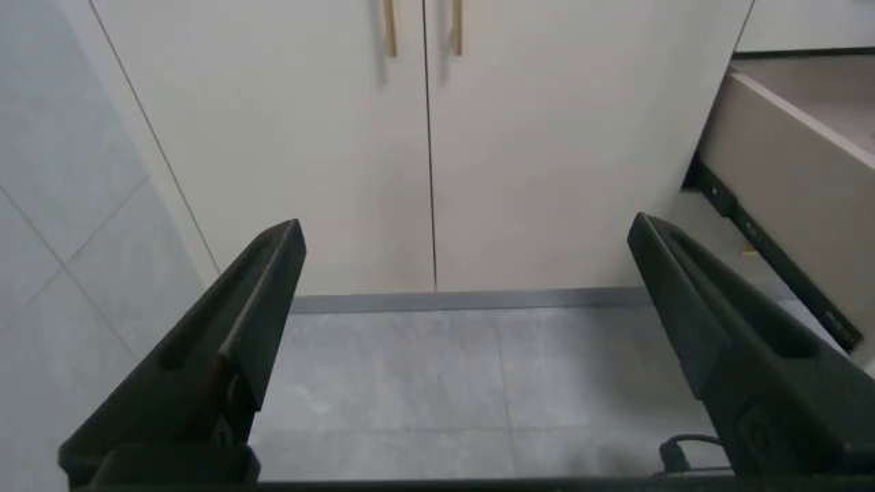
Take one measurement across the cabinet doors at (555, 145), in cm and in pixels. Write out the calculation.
Real size ≈ 41.4 cm
Edge pixels: (431, 145), (695, 145)
Size in the image = 695 - 431 = 264 px
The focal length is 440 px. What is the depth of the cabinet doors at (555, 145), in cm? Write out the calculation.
Distance = focal length * real size / size in the image = 440 * 41.4 / 264 = 69.0 cm
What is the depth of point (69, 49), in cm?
55.2
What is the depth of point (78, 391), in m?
0.548
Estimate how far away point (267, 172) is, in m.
0.712
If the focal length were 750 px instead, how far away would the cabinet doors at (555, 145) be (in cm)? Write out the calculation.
Distance = focal length * real size / size in the image = 750 * 41.4 / 264 = 117.6 cm
